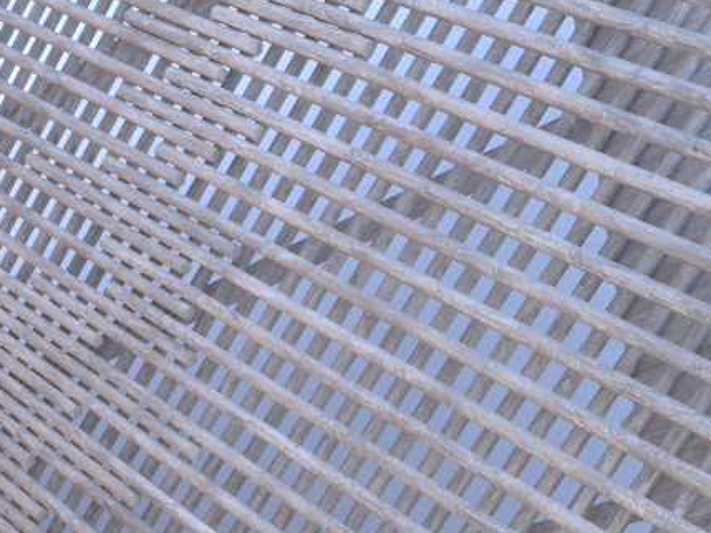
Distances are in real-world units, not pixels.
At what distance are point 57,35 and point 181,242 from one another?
81cm

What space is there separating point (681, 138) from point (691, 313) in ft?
1.06

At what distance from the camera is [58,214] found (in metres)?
3.52

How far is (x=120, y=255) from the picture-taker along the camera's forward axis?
3.24 m

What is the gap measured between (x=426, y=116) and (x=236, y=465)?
0.79 metres

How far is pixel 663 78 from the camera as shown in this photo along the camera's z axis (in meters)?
2.66

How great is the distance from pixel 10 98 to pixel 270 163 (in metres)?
0.96

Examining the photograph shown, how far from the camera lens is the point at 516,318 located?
2675mm

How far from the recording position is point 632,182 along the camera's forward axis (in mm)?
2606

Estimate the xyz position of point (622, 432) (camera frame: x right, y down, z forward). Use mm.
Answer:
(450, 279, 2391)

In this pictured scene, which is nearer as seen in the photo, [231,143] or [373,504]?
[373,504]

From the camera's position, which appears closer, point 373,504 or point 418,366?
point 373,504

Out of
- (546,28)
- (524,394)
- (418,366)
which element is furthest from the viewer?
(546,28)

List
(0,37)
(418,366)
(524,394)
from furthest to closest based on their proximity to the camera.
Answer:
(0,37), (418,366), (524,394)

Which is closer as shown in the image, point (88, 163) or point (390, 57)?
point (390, 57)

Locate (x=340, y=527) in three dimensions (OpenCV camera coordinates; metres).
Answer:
(-0.02, 0.48, 2.60)

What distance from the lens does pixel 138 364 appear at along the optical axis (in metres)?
4.90

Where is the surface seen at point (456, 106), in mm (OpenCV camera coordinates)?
(186, -280, 2887)

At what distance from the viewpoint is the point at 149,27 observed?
11.5ft

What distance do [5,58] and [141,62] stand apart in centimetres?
44

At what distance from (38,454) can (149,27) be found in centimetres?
103

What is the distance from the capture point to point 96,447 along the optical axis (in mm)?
3029

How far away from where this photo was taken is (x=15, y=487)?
3.12 m
